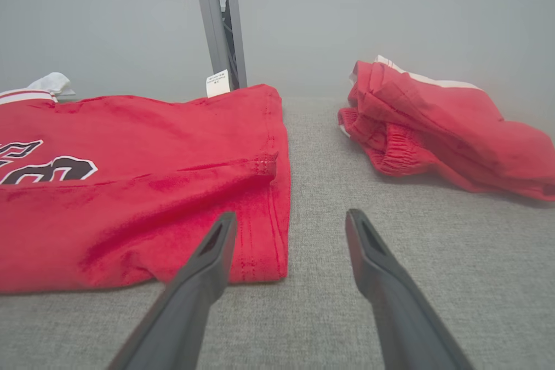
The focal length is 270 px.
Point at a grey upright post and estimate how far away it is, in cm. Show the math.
Position in the image: (218, 30)
Endpoints: (205, 33), (240, 29)
Span in pixels = √((240 − 205)² + (33 − 29)²) = 35 px
Actual span ≈ 7.0 cm
Distance = focal length × actual span / span in pixels = 270 × 7.0 / 35 = 54.0 cm
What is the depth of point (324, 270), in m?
0.15
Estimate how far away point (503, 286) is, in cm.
14.1
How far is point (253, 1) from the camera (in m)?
0.49
